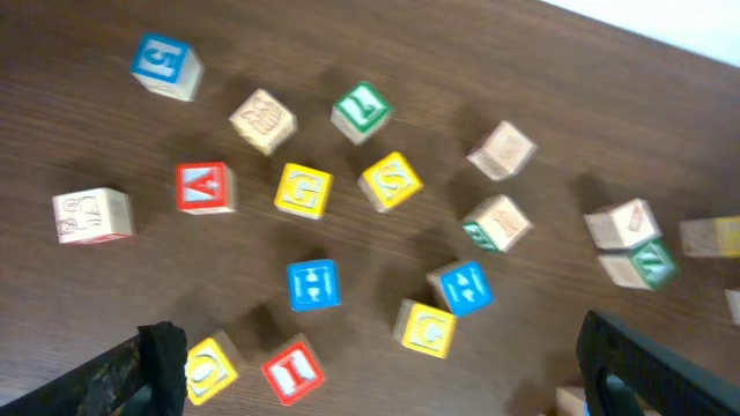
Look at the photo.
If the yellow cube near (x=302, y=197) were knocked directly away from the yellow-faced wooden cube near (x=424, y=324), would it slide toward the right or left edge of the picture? Left.
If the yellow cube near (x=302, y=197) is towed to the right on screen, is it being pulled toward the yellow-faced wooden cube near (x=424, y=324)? Yes.
